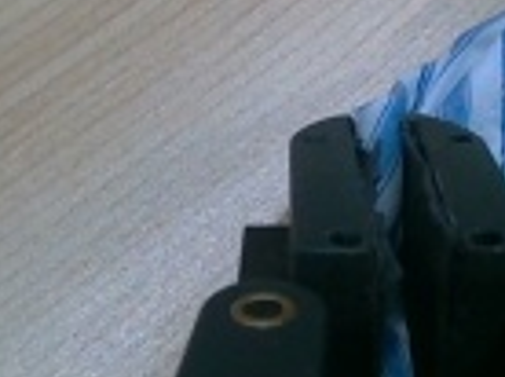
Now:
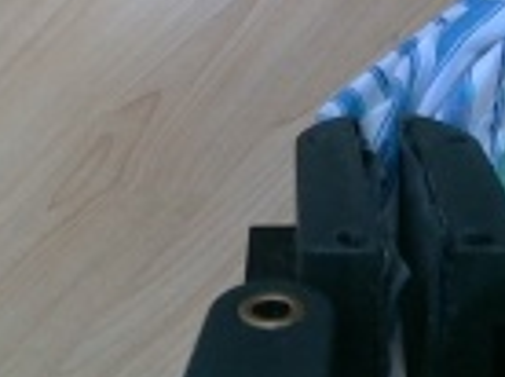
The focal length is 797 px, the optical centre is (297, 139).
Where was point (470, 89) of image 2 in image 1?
moved
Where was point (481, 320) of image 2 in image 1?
on the gripper
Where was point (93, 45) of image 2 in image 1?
out of view
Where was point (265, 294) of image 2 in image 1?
on the gripper
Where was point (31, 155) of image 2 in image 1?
out of view
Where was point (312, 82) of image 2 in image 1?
out of view
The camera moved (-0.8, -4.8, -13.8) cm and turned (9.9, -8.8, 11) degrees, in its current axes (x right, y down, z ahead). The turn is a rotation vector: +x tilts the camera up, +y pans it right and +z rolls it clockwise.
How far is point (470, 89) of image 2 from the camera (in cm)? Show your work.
Match in image 1: it moved, so can't triangulate
Estimated depth ≈ 9.6 cm
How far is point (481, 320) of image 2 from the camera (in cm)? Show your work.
Match in image 1: it moves with the camera, so can't triangulate
Estimated depth ≈ 7.5 cm
